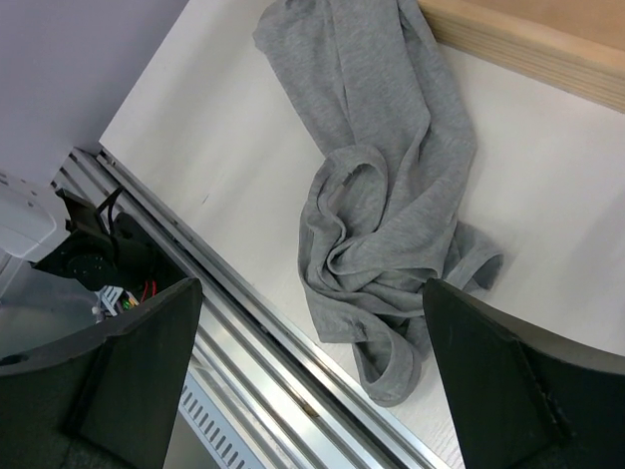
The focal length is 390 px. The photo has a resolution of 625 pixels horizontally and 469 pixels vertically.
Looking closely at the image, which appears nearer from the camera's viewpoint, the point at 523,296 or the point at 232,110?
the point at 523,296

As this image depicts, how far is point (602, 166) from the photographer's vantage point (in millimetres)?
321

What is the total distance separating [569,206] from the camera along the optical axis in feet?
1.065

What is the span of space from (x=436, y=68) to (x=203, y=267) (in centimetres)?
35.3

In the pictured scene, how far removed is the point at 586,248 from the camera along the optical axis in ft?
1.023

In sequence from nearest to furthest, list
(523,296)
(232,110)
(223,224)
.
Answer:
(523,296) < (223,224) < (232,110)

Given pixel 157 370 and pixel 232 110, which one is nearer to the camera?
pixel 157 370

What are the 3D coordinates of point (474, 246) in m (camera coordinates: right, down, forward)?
(0.136, 0.010, 0.324)

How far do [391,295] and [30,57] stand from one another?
24.45 inches

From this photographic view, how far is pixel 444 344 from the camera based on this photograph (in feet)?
0.420

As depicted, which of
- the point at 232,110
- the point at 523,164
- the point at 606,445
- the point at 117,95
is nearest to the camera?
the point at 606,445

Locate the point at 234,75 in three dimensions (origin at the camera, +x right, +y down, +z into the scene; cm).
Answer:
(-10.9, -22.2, 54.6)

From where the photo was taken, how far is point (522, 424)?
8.0cm

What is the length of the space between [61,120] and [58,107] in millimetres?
23

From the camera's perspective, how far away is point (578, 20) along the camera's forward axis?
0.354 metres

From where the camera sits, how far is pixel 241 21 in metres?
0.567

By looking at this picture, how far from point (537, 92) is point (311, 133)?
0.749 feet

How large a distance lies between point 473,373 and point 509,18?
345 millimetres

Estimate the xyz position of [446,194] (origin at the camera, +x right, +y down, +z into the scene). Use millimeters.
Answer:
(117, -35, 340)

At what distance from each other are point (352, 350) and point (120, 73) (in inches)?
24.03

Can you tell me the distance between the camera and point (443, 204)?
34.0 cm

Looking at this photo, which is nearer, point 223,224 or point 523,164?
point 523,164

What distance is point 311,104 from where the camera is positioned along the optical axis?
0.465m
